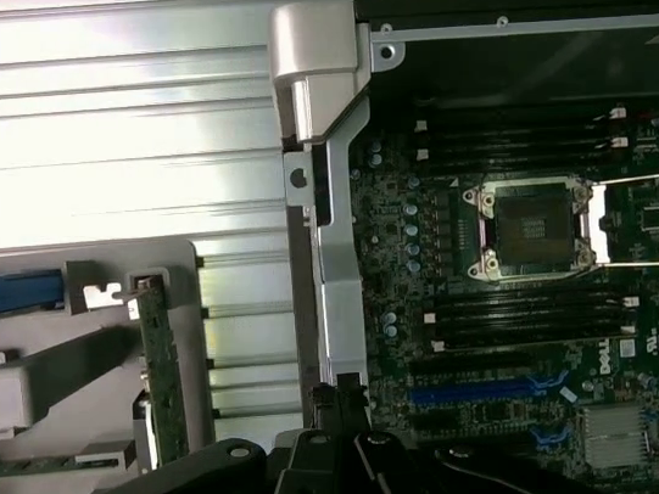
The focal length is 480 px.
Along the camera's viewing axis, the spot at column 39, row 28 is 36 cm out.
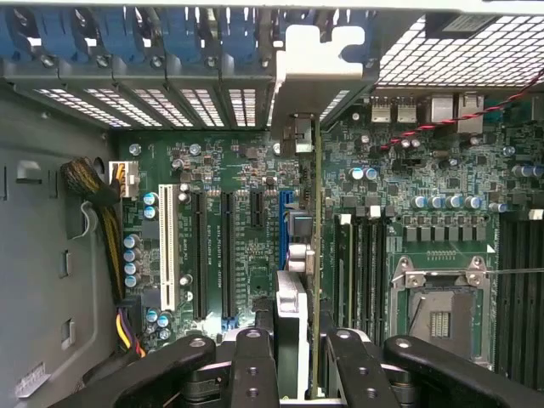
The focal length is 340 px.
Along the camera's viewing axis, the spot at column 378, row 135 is 24 cm out.
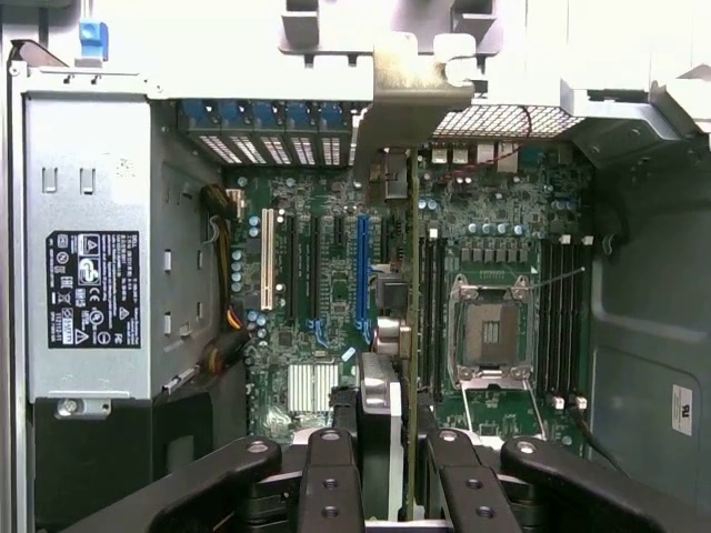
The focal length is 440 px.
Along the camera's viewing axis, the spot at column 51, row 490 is 24 cm out.
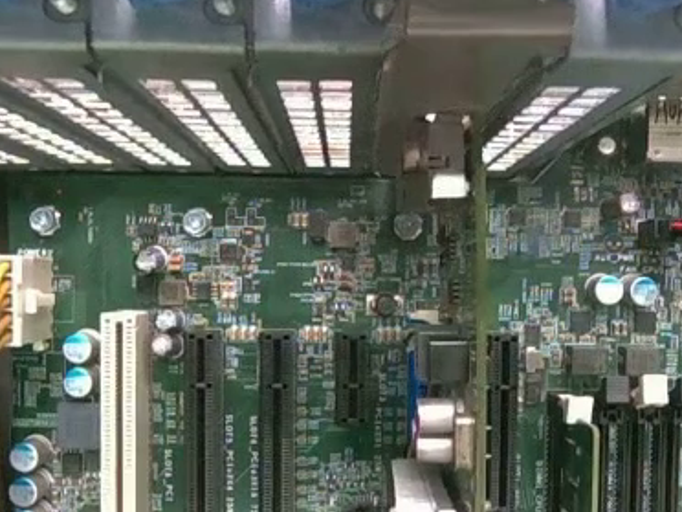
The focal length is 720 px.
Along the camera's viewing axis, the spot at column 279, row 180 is 20 cm out.
